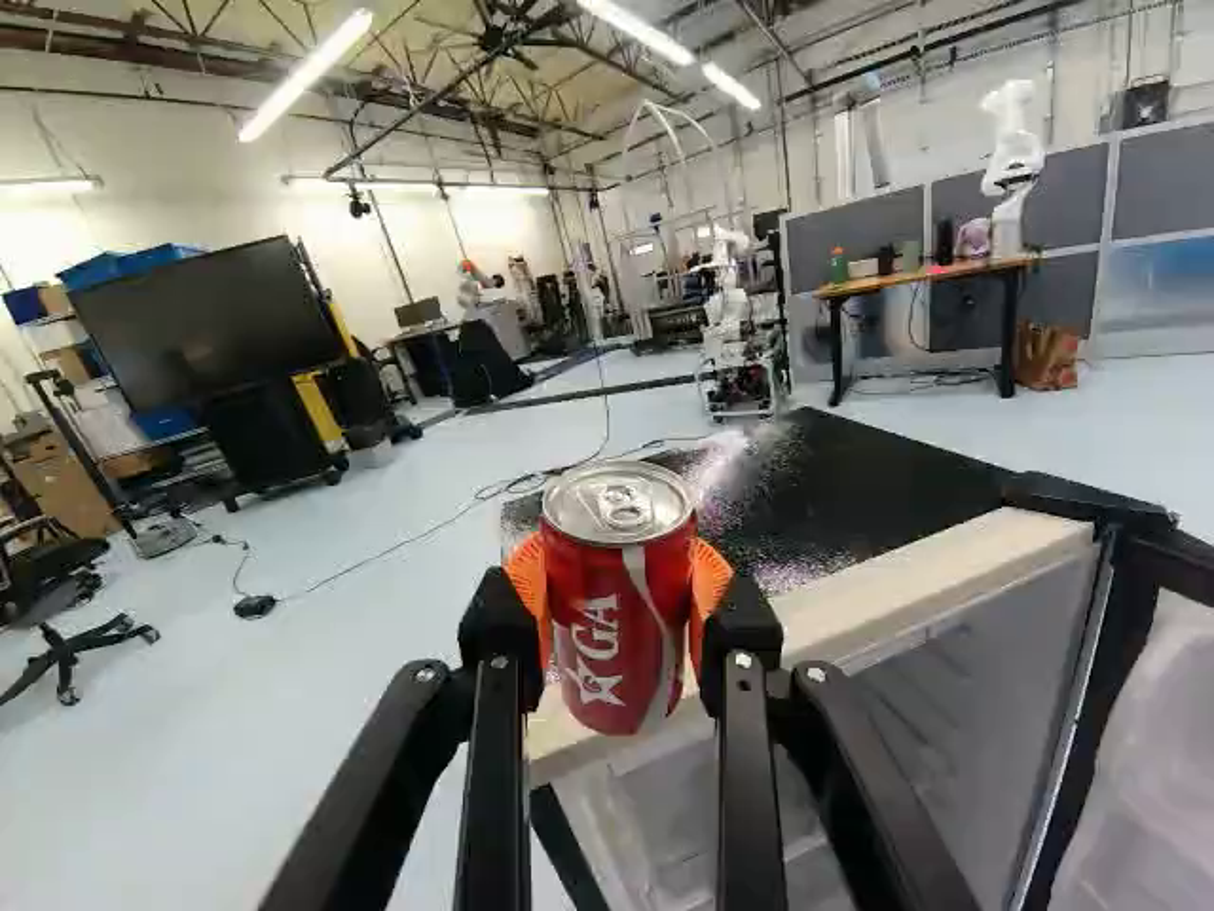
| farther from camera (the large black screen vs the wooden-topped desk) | large black screen |
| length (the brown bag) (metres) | 0.36 |
